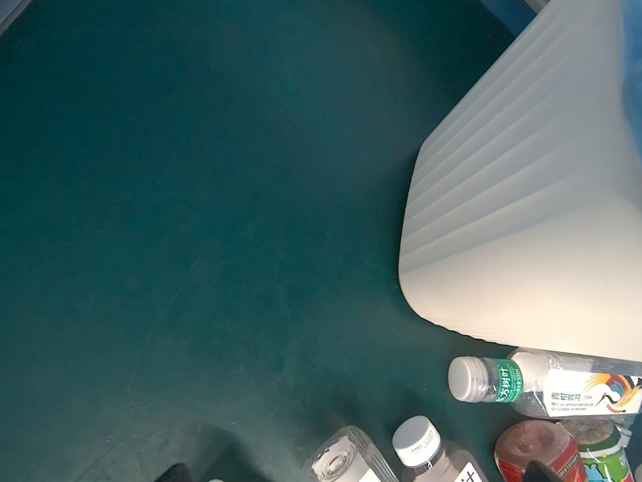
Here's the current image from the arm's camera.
What's the range from the camera to pixel (459, 469), in centimeters? -> 26
Please identify which of pixel (609, 169) and pixel (200, 479) is nearest the camera. -> pixel (609, 169)
Compare the depth of pixel (295, 69) and pixel (503, 334). Which is farther? -> pixel (295, 69)
Judging from the image, how far is pixel (200, 479) from pixel (478, 198), in centimeters? -> 28
I'm wondering how far pixel (459, 469) is from pixel (563, 347). Answer in centimeters. -> 13
Depth to pixel (478, 198), please. Answer in centimeters. -> 20
Depth reading at pixel (563, 347), in centimeters? -> 21
